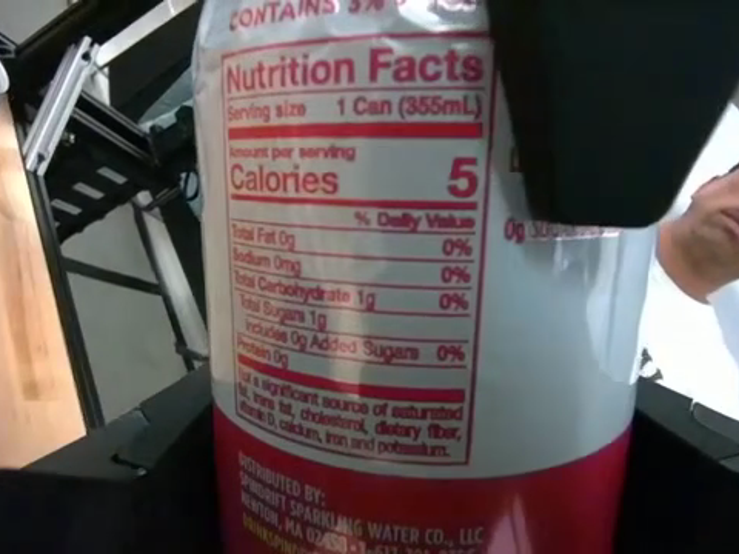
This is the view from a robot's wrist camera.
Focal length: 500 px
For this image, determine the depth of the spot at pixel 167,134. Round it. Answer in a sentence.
The depth is 76 centimetres.
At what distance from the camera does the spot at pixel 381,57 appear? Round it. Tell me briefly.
5 centimetres.
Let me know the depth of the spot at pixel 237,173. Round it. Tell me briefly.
Looks like 6 centimetres.
